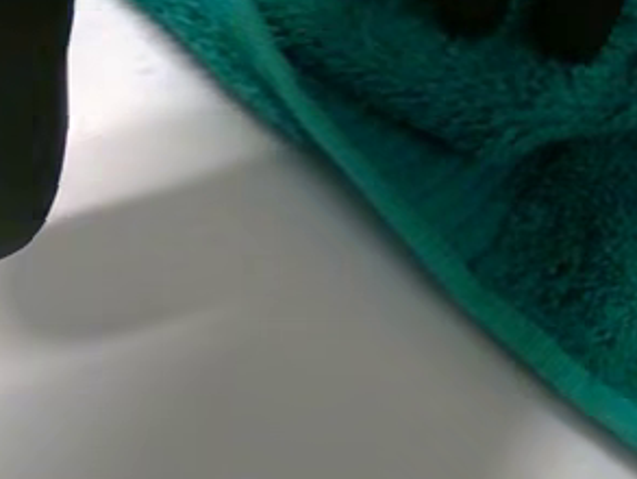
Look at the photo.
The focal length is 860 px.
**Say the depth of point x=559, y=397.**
Around 32.4 cm.

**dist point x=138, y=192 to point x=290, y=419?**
Around 11.0 cm.

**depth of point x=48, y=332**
Around 30.8 cm.

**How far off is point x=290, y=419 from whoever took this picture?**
Around 30.4 cm.

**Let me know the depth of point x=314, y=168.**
Around 36.7 cm.

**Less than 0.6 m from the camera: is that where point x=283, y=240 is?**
Yes.

